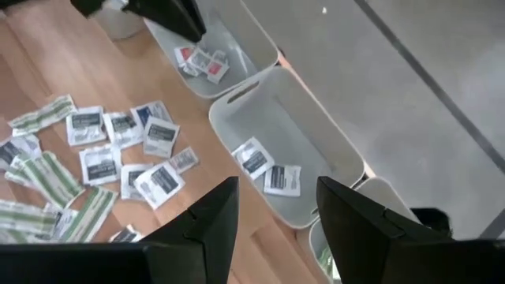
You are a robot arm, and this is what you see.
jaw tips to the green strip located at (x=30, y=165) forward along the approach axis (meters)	0.21
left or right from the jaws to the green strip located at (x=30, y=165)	left
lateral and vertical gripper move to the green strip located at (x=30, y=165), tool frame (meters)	left: 0.32 and down: 0.09
